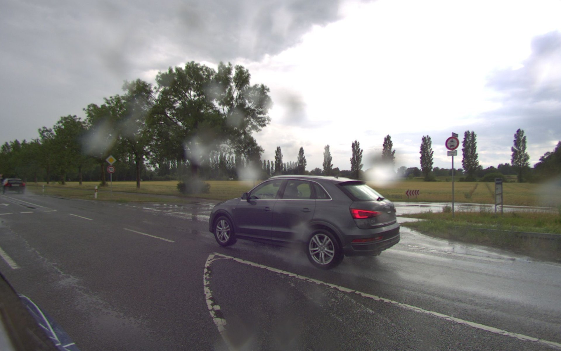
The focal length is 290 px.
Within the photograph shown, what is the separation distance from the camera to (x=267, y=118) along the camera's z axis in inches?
1227

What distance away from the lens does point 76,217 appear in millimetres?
11735

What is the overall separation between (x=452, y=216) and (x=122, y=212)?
14.1 m

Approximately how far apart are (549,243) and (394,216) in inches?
206

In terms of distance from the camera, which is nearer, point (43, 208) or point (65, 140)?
point (43, 208)

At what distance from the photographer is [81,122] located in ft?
136

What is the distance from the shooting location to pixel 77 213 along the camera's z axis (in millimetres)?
13183

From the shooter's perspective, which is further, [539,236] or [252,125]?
[252,125]

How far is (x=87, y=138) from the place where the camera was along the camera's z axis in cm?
4190

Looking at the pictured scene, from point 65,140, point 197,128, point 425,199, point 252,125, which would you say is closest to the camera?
point 425,199

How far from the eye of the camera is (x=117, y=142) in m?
39.9

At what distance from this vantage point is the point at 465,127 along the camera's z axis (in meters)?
12.4

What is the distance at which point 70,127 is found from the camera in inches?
1660

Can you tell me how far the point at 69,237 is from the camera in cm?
735

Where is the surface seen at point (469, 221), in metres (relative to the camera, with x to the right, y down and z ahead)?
(2.54, 0.60, 3.83)

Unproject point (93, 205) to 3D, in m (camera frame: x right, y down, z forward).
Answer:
(-11.50, 1.87, 18.40)

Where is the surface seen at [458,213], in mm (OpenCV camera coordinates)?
(2309, 483, 3703)

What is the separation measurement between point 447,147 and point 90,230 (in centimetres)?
1399

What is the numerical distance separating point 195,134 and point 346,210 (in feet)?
70.5

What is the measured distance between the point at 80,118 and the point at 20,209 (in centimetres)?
3874

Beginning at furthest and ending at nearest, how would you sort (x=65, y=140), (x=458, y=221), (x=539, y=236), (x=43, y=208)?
(x=65, y=140), (x=43, y=208), (x=539, y=236), (x=458, y=221)

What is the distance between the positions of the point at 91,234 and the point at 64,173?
71.9 m

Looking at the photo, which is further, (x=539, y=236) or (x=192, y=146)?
(x=192, y=146)
